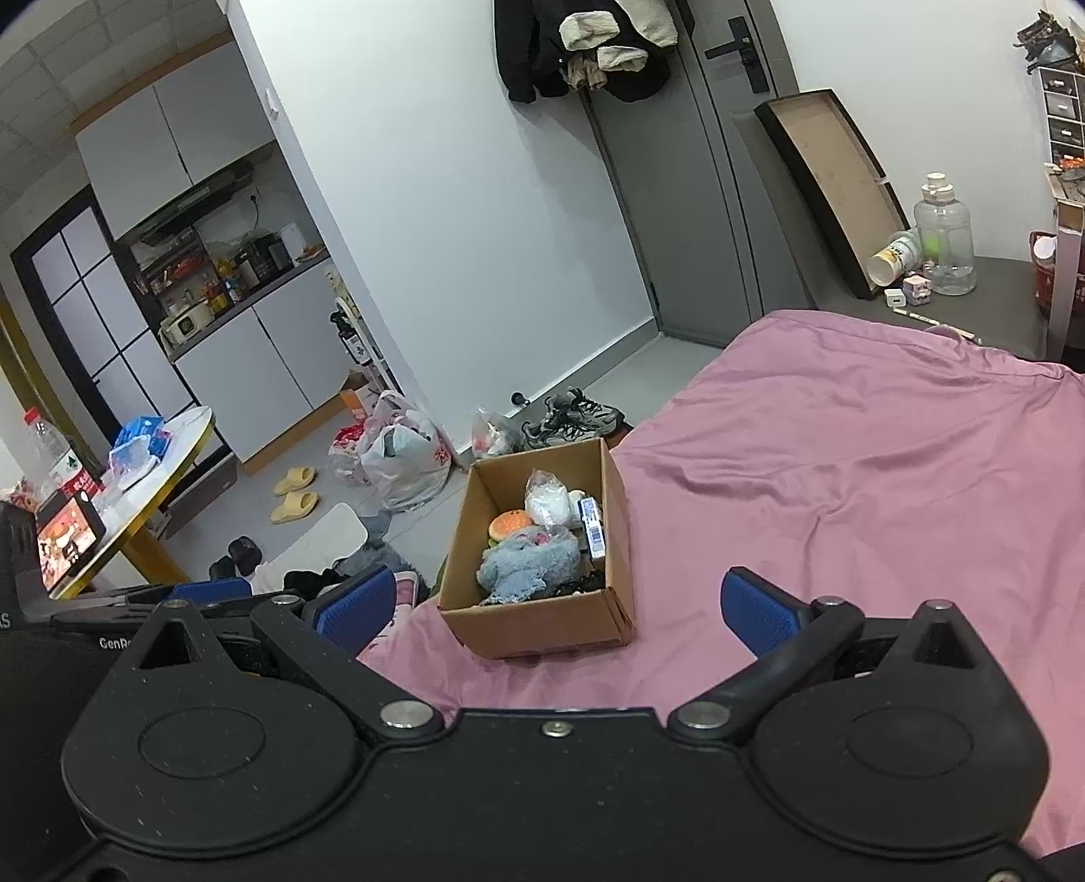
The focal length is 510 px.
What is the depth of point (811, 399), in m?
0.591
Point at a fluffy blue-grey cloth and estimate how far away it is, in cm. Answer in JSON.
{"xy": [536, 558], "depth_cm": 47.6}
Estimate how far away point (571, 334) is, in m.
1.724
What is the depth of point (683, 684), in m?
0.389
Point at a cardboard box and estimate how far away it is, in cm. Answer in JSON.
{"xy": [601, 617], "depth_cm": 41.0}
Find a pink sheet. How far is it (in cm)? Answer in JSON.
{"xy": [883, 467], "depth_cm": 46.3}
